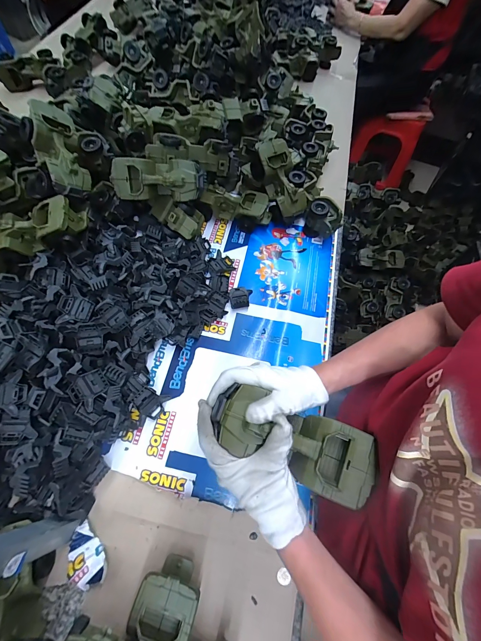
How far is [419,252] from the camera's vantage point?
4.852ft

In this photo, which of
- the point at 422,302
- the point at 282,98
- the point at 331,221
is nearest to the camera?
the point at 331,221

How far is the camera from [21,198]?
0.566 meters

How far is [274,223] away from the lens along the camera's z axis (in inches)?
28.40

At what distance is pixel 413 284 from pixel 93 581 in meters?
1.551

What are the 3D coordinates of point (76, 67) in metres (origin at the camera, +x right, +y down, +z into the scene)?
(-0.507, -0.782, 0.884)

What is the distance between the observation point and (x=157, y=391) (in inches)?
20.87

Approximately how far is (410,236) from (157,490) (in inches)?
66.04

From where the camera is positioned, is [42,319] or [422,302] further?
[422,302]

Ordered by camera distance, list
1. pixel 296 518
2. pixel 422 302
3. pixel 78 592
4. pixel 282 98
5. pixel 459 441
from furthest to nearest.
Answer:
pixel 422 302 > pixel 282 98 > pixel 78 592 > pixel 296 518 > pixel 459 441

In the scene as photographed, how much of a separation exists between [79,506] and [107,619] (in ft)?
0.498

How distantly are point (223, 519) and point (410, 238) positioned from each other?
1.622 meters

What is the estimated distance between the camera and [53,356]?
1.471 feet

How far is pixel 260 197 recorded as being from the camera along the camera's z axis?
0.682 meters

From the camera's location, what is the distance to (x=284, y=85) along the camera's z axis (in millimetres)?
890

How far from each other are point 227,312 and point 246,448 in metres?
0.331

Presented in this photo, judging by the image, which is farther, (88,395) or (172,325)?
(172,325)

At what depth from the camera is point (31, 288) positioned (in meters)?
0.548

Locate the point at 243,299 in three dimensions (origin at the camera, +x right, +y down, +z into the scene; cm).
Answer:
(0.6, -4.4, 61.1)

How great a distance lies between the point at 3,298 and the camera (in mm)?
541

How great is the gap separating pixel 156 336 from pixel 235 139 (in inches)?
23.58

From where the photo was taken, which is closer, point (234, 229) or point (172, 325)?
point (172, 325)

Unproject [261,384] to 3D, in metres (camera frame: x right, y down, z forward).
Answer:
(0.025, 0.076, 0.341)
